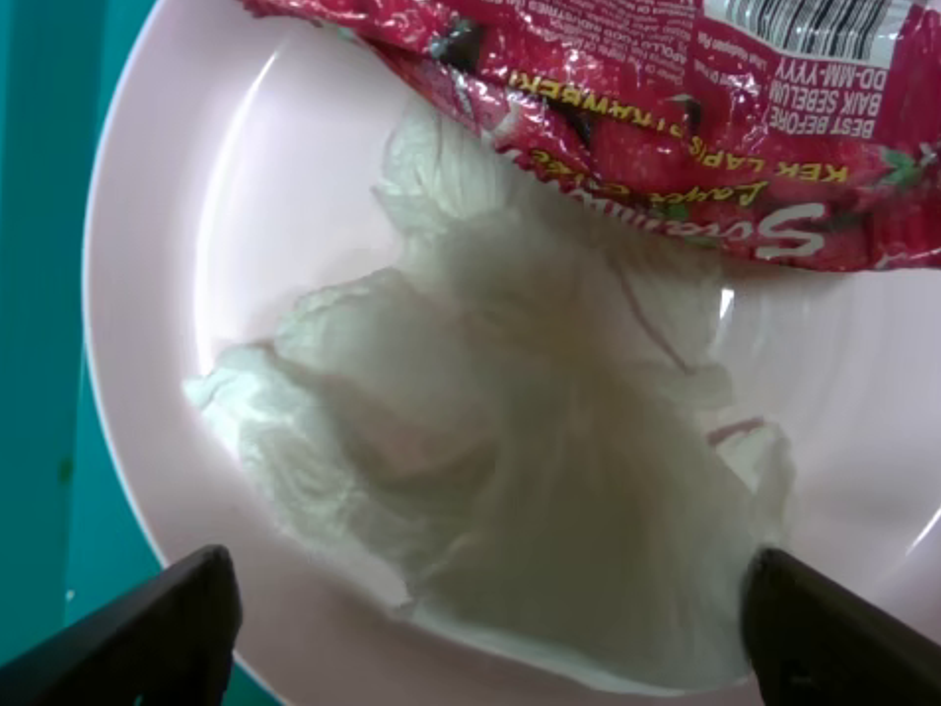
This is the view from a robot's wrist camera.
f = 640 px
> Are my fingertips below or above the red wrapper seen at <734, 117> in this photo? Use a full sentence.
The fingertips appear below the red wrapper seen at <734, 117> in the photo.
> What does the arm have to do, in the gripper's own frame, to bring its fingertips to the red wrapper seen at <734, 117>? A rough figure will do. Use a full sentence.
Move the gripper 4 cm right, 6 cm up and 4 cm forward.
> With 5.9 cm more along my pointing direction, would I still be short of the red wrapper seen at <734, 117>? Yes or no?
No.
